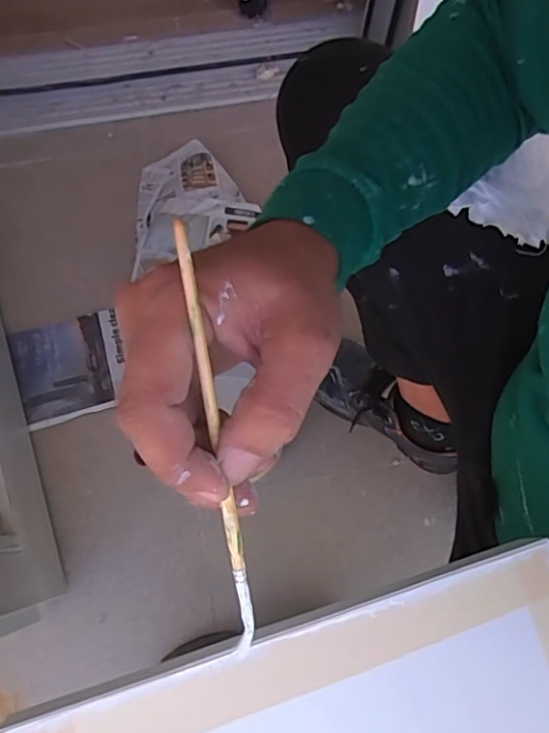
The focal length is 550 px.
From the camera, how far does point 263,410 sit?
7.67 inches

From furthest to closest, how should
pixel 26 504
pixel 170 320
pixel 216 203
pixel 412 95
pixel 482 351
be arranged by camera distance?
pixel 216 203, pixel 26 504, pixel 482 351, pixel 412 95, pixel 170 320

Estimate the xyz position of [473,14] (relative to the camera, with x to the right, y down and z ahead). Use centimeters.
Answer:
(11.8, -20.9, 32.6)

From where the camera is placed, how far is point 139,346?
0.192 meters

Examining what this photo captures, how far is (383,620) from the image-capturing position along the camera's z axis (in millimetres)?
249

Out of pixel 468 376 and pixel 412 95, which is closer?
pixel 412 95

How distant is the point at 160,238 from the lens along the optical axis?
2.753ft

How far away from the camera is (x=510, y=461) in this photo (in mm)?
377

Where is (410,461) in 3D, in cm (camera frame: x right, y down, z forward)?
(19.8, 13.9, 80.2)

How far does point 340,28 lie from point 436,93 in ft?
2.526

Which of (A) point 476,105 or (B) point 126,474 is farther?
(B) point 126,474

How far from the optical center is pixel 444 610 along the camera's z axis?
0.258m

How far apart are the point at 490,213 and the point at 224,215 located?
52.7cm

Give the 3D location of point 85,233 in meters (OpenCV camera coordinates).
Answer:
(-0.310, -0.218, 0.904)

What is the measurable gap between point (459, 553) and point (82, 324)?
2.117 ft

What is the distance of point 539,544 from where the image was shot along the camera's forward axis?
0.282 meters

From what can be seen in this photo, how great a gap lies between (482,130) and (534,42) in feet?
0.164

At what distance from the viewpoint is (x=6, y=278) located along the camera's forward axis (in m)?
0.885

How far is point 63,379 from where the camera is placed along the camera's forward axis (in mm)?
824

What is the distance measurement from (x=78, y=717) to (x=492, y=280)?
15.65 inches

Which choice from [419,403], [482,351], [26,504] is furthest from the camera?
[26,504]

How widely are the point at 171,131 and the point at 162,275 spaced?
2.810 feet

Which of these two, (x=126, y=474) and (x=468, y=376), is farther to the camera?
(x=126, y=474)
